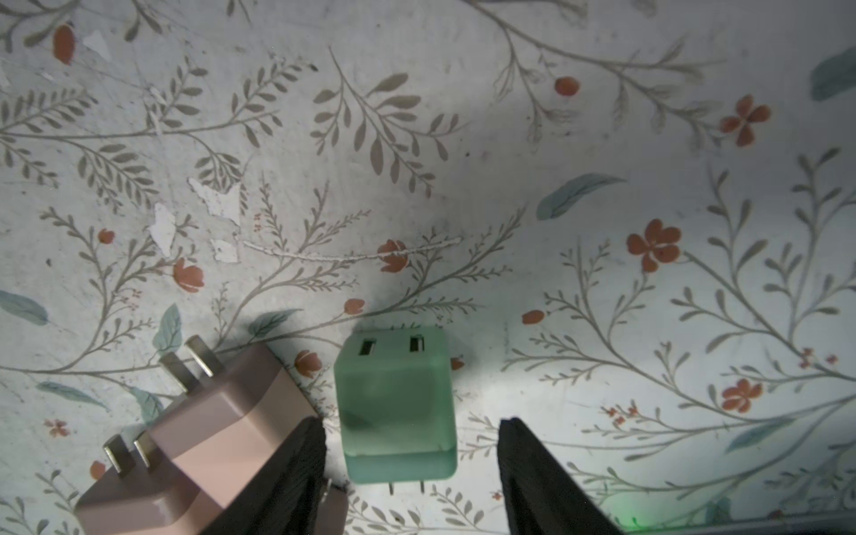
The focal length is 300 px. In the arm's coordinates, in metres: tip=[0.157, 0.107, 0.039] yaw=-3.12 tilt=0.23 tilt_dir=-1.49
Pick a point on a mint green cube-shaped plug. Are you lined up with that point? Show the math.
Mint green cube-shaped plug: at (395, 402)
Where the gripper would land: (419, 422)
Gap right in the image ~ -0.008 m
Gap up in the image ~ 0.006 m
Image right, in the arm's axes = (cos(yaw), sin(yaw)) = (cos(-3.12), sin(-3.12)) = (-1.000, -0.022)
Image up, in the arm's axes = (-sin(yaw), cos(yaw)) = (0.022, -1.000)
Move = gap right * image right + gap up * image up = -0.008 * (-1.000, -0.022) + 0.006 * (0.022, -1.000) = (0.008, -0.006) m
New position = tip + move = (0.157, 0.107) + (0.008, -0.006) = (0.165, 0.101) m
Distance to move = sqrt(0.008**2 + (-0.006)**2) = 0.010 m
Lined up (within 0.02 m)? 0.010 < 0.02, so yes
